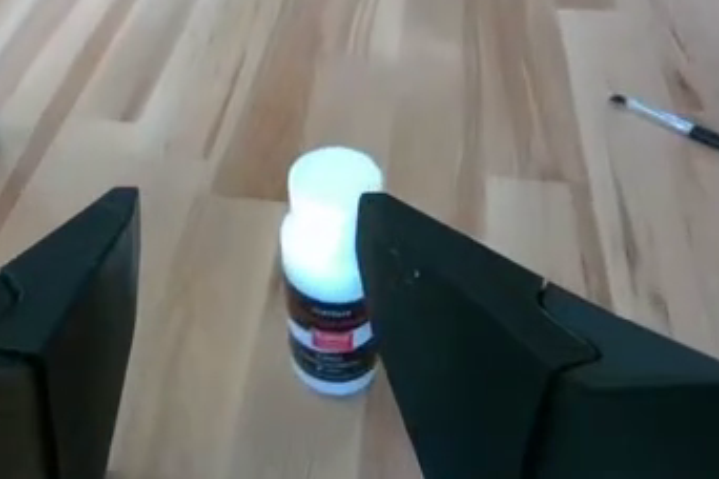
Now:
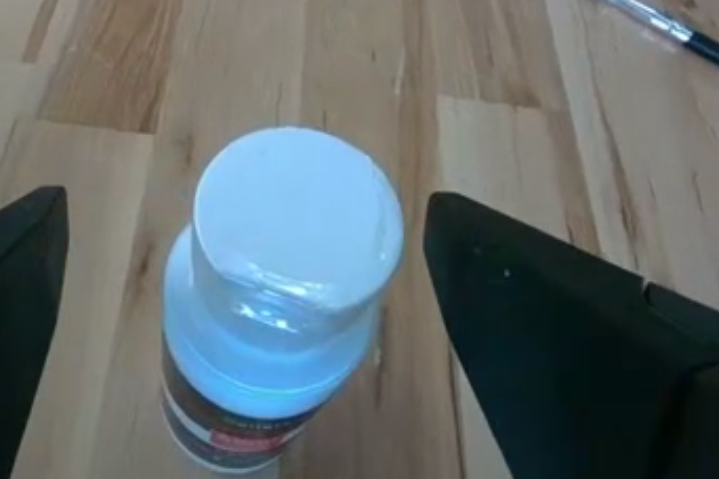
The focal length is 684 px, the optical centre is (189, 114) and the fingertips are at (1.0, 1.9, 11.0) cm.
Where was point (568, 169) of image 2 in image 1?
[585, 222]
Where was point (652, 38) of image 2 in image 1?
[665, 132]
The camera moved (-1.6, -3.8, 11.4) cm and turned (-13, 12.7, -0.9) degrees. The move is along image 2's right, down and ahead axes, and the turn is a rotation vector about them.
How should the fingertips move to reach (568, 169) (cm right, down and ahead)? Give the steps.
In image 1: (585, 222)
Lens distortion: small
Corrected for the turn = (585, 222) rotated by (13, -12.7, 0.9) degrees = (399, 67)
Disparity in x = 399 - 568 = -169 px
Pixels from centre = 399 - 189 = 210 px
Depth = (focal length * move right - pixels from centre * move ahead) / disparity = (684 * (-1.6) - 210 * 11.4) / (-169) = (-1094.4 - 2394) / (-169) = -3488.4 / (-169) = 20.6 cm
Right of the camera: about 11.6 cm
Down from the camera: about 1.7 cm
Offset = (right, down, depth) - fingertips = (11.6, 1.7, 20.6) - (1.0, 1.9, 11.0) = (10.6, -0.2, 9.6) cm
Between the fingers? no
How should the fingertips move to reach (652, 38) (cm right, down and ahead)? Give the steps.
In image 1: (665, 132)
Lens distortion: small
Corrected for the turn = (665, 132) rotated by (13, -12.7, 0.9) degrees = (474, -13)
Disparity in x = 474 - 652 = -178 px
Pixels from centre = 474 - 189 = 285 px
Depth = (focal length * move right - pixels from centre * move ahead) / disparity = (684 * (-1.6) - 285 * 11.4) / (-178) = (-1094.4 - 3249) / (-178) = -4343.4 / (-178) = 24.4 cm
Right of the camera: about 16.8 cm
Down from the camera: about -2.7 cm
Offset = (right, down, depth) - fingertips = (16.8, -2.7, 24.4) - (1.0, 1.9, 11.0) = (15.8, -4.6, 13.4) cm
Between the fingers? no
